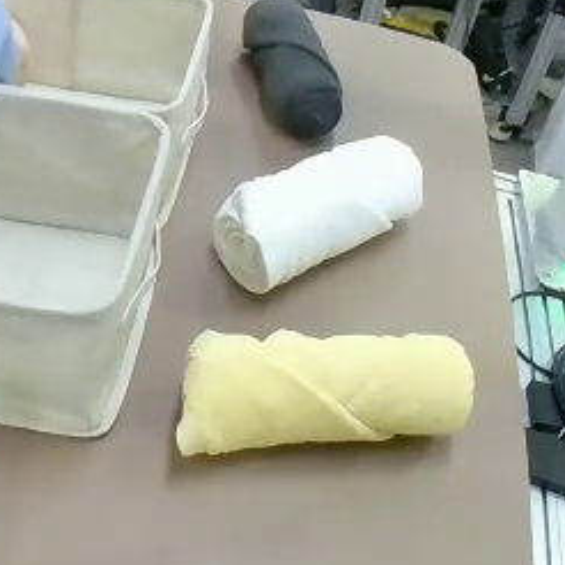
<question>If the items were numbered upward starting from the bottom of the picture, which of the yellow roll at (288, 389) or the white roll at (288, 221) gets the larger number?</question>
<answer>the white roll</answer>
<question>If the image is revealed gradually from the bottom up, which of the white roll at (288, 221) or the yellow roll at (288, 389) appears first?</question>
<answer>the yellow roll</answer>
